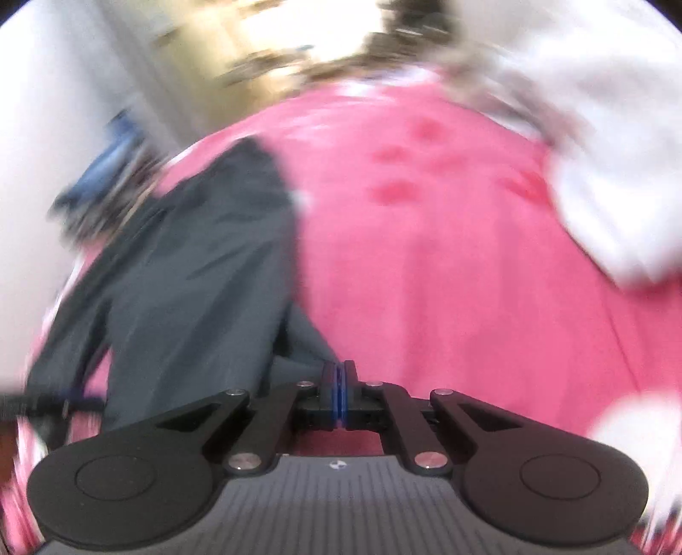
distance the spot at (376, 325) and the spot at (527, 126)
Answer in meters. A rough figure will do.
The real-world distance between the spot at (376, 325) and the spot at (527, 126) is approximately 0.32 meters.

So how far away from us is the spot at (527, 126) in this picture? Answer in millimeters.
From where the picture was taken, the spot at (527, 126) is about 301 millimeters away.

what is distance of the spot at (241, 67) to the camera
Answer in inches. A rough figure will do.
From the viewpoint of this photo, the spot at (241, 67) is 65 inches away.

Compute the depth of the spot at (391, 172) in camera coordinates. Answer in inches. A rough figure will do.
Measured from the camera, the spot at (391, 172) is 13 inches away.

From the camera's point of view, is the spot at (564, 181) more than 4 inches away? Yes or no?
Yes

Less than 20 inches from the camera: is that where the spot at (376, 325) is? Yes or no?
Yes

